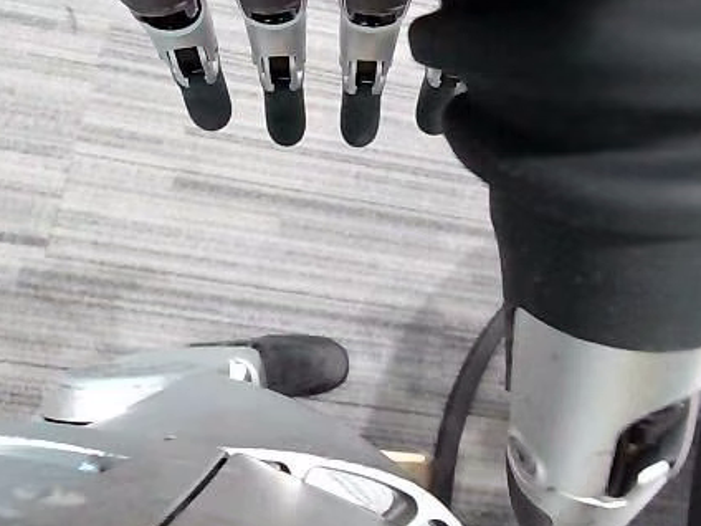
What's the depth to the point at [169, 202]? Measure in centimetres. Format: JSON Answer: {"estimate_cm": 59.2}
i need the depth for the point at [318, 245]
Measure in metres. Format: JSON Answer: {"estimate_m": 0.601}
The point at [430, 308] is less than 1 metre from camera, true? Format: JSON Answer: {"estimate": true}
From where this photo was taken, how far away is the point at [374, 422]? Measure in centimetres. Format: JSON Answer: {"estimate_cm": 55.9}
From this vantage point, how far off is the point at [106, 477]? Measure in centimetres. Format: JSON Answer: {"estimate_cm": 12.2}
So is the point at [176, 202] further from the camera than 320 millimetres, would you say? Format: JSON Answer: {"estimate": true}
